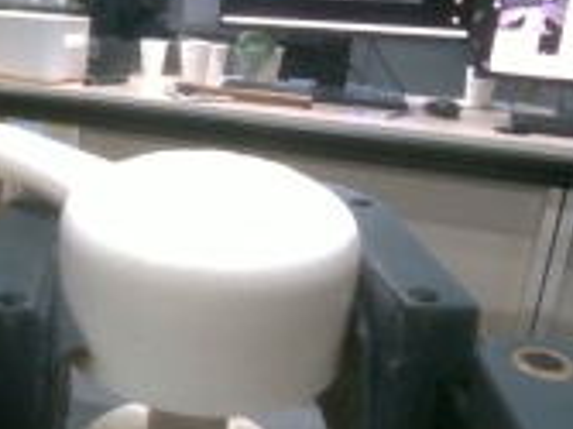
[request] I want to know how far pixel (344, 255) is from the camera. Report lengths in centimetres. Use a full sentence.
[reply] Pixel (344, 255) lies at roughly 8.7 cm from the camera.
[request] Hey, which is nearer the camera, pixel (152, 241) or pixel (399, 18)? Use a full sentence.
[reply] In the comparison between pixel (152, 241) and pixel (399, 18), the closer to the camera is pixel (152, 241).
[request] So how far away from us is pixel (468, 403) in this picture (centimetres)? Use a full sentence.
[reply] The distance between the camera and pixel (468, 403) comes out to 8.0 cm.
[request] Which of these two is further from the camera: pixel (516, 15), pixel (403, 403)? Use a full sentence.
[reply] Of pixel (516, 15) and pixel (403, 403), the one with the larger depth is pixel (516, 15).
[request] If I'm looking through this camera, how far away is pixel (252, 355) (centimetres)? Use a full sentence.
[reply] In camera coordinates, pixel (252, 355) has a depth of 8.1 cm.
